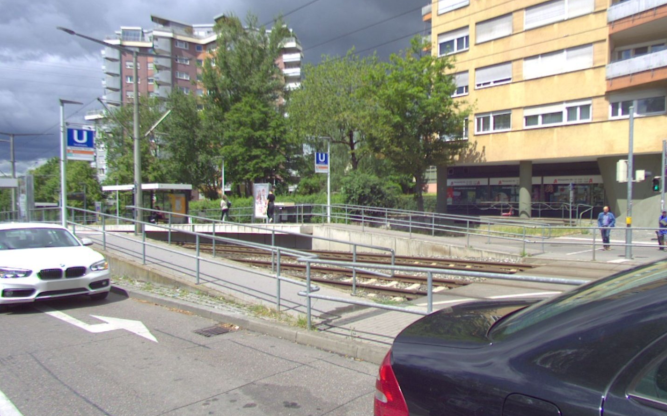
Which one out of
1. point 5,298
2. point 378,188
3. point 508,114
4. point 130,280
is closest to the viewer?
point 5,298

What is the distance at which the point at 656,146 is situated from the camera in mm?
21282

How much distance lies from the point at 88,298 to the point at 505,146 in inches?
947

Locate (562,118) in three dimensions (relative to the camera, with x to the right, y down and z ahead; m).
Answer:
(12.64, -4.84, 24.98)

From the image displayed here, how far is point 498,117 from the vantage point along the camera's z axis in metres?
31.3

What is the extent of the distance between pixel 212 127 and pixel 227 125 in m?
2.75

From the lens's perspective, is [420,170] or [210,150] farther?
[210,150]

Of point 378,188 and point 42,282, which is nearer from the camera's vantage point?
point 42,282

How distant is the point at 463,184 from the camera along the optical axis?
33163mm

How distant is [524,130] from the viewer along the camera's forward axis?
2629cm

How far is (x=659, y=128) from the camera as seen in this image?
69.4 feet

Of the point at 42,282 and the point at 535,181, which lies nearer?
the point at 42,282

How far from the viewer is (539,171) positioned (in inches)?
1165

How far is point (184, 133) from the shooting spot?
55.6 m

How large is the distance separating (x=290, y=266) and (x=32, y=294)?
7.08 meters

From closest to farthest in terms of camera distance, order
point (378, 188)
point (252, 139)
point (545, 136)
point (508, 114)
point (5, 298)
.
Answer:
point (5, 298) < point (545, 136) < point (508, 114) < point (378, 188) < point (252, 139)

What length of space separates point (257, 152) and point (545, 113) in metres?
34.8

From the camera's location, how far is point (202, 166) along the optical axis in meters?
57.2

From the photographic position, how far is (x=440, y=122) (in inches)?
1026

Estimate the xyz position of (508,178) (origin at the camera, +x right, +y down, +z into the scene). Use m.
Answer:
(11.82, -1.93, 30.83)

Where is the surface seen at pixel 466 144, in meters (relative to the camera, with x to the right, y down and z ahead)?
(8.24, -3.86, 28.41)

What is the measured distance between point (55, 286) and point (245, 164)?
153 feet

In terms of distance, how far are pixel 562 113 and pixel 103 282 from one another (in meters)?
24.3
